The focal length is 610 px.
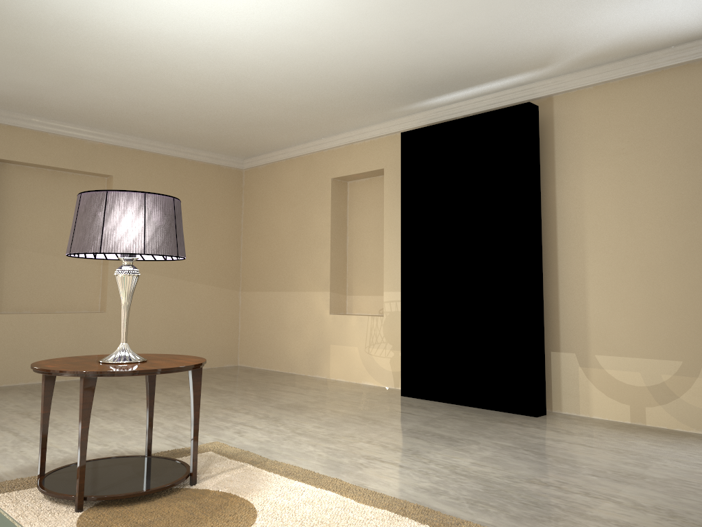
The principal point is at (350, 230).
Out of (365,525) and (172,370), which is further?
(172,370)

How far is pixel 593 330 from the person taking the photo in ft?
13.3

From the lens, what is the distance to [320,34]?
3.70 metres

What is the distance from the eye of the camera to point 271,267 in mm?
6573

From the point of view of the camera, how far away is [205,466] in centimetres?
274

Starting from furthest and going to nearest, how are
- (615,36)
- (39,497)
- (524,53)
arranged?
(524,53)
(615,36)
(39,497)

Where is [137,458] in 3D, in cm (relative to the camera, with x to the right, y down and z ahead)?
(-95, 101, 271)

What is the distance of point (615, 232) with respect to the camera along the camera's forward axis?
13.1 feet

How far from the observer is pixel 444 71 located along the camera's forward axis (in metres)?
4.27

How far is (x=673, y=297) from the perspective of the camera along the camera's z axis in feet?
12.2

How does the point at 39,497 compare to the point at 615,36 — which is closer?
the point at 39,497

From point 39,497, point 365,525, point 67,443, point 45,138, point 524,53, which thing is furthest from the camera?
point 45,138

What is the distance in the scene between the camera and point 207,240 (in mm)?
6674

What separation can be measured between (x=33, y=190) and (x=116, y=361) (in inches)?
151

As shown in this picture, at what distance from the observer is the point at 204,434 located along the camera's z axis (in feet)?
11.2

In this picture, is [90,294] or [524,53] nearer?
[524,53]

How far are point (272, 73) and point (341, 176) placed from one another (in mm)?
1737

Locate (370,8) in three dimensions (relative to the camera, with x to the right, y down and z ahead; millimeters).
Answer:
(108, -1229, 3359)

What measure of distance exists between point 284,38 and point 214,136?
98.8 inches

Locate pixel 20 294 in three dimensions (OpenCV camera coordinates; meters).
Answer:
(-2.96, 0.57, 5.44)

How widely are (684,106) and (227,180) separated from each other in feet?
15.4

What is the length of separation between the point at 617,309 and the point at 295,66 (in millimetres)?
2698

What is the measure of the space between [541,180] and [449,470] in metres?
2.39
